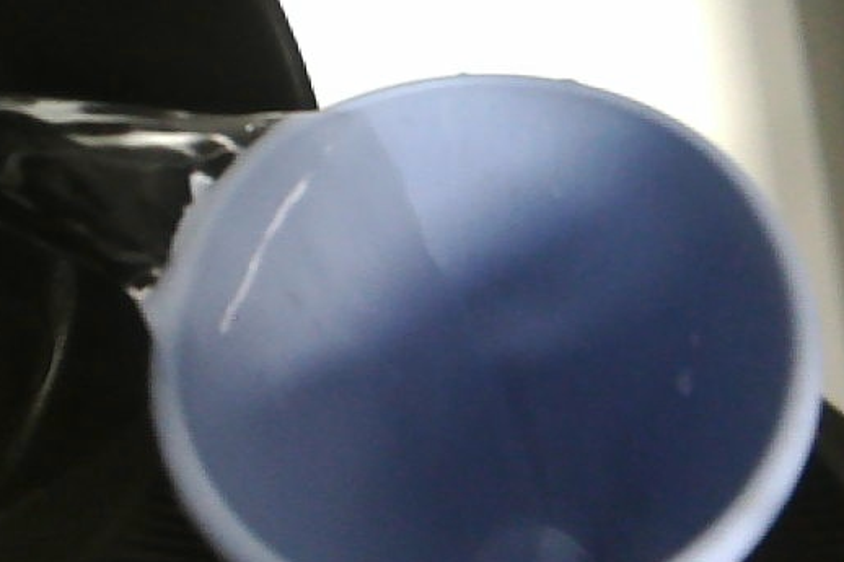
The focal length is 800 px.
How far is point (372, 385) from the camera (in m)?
0.10
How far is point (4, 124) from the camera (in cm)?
12.6
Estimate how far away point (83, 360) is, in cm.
22.4
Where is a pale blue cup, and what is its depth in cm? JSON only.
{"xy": [484, 352], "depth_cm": 15.3}
